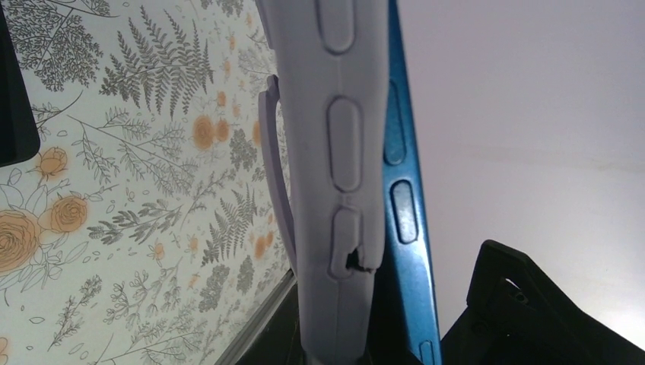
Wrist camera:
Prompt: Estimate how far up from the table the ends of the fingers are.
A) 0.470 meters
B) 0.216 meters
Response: B

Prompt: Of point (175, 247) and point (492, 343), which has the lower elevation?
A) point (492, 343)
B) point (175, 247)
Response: B

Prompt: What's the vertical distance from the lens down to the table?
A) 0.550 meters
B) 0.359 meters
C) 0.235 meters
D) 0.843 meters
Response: C

